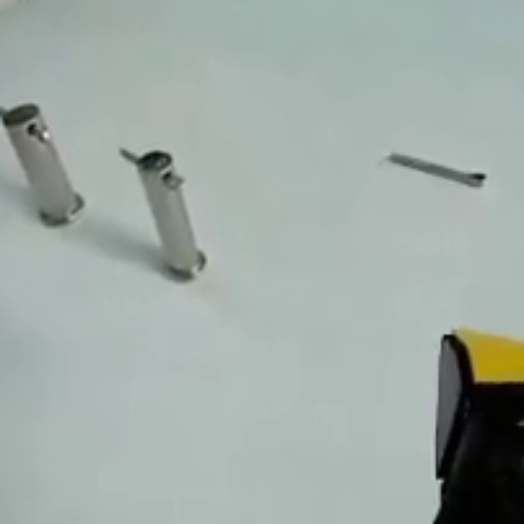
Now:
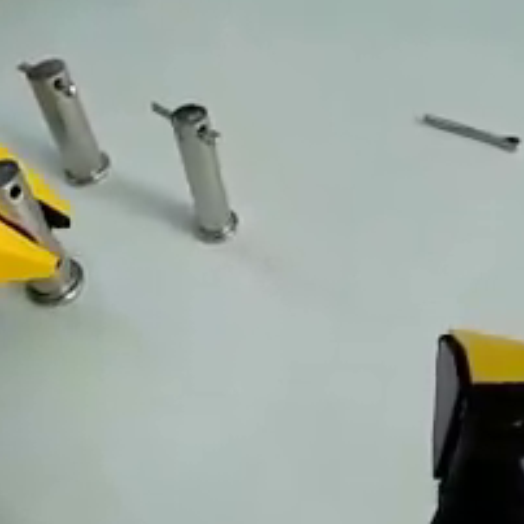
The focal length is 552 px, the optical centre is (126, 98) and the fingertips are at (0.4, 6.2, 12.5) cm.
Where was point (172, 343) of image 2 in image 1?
[144, 378]
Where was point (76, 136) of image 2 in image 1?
[51, 179]
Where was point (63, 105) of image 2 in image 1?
[37, 149]
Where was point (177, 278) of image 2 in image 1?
[150, 315]
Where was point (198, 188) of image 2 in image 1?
[166, 230]
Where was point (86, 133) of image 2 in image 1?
[61, 176]
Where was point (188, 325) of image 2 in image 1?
[159, 361]
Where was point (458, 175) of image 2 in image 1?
[424, 210]
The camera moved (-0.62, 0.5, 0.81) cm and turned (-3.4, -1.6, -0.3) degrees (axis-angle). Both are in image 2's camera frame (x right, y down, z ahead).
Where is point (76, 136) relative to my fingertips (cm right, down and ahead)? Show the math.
In image 1: (51, 179)
Lens distortion: too large to triangulate
Depth by eye ≈ 26.8 cm
Right of the camera = (x - centre x) · depth / focal length = (76 - 126) · 26.8 / 552 = -2.4 cm
Down from the camera = (y - centre y) · depth / focal length = (136 - 98) · 26.8 / 552 = 1.8 cm
From the fingertips = (right, down, depth) - fingertips = (-2.4, 1.8, 26.8) - (0.4, 6.2, 12.5) = (-2.8, -4.4, 14.3) cm
Between the fingers? no
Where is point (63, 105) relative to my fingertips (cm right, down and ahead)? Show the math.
In image 1: (37, 149)
Lens distortion: too large to triangulate
Depth by eye ≈ 25.8 cm
Right of the camera = (x - centre x) · depth / focal length = (63 - 126) · 25.8 / 552 = -2.9 cm
Down from the camera = (y - centre y) · depth / focal length = (105 - 98) · 25.8 / 552 = 0.3 cm
From the fingertips = (right, down, depth) - fingertips = (-2.9, 0.3, 25.8) - (0.4, 6.2, 12.5) = (-3.3, -5.9, 13.3) cm
Between the fingers? no
